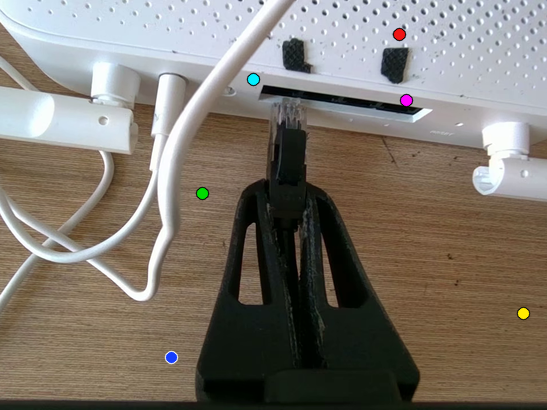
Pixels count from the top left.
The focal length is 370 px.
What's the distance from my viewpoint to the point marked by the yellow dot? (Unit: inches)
6.2 in or so.
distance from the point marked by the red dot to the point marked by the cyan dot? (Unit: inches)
Approximately 1.9 in.
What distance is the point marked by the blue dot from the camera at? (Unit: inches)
Around 5.1 in.
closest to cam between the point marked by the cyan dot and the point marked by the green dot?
I'd say the point marked by the cyan dot.
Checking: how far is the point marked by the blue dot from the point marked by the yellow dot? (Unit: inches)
The distance is about 5.6 in.
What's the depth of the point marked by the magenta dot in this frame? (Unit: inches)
Somewhere near 4.9 in.
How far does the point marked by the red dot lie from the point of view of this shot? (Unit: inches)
It's 4.7 in away.
